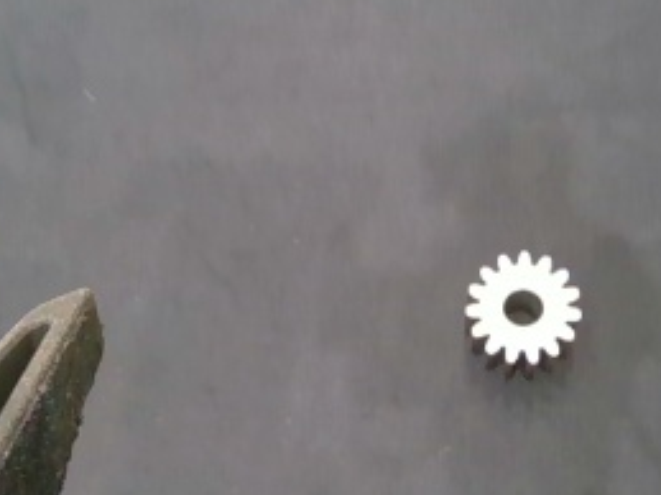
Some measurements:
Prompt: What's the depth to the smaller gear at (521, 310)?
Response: 13 in.

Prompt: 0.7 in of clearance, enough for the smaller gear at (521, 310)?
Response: No.

